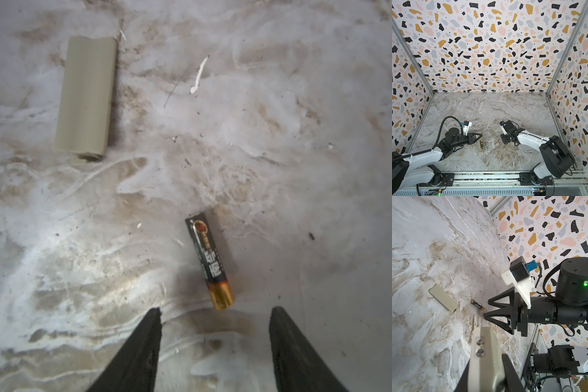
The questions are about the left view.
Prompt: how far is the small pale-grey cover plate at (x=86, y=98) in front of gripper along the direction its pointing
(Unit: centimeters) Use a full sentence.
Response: Projected onto the approach axis, the distance from the fingertips to the small pale-grey cover plate at (x=86, y=98) comes to 5 cm.

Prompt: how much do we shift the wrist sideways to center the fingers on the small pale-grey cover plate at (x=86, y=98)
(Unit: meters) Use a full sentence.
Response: Lining my fingers up with the small pale-grey cover plate at (x=86, y=98) takes a sideways move of 0.06 m left.

